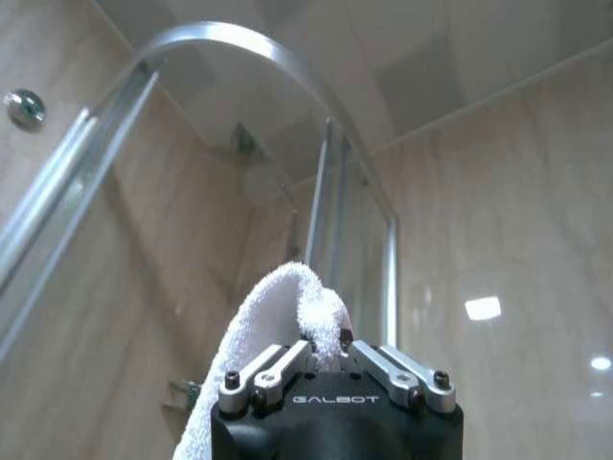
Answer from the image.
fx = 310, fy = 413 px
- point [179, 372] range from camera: 127.4cm
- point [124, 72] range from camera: 98.4cm
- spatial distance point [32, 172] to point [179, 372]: 73.4cm
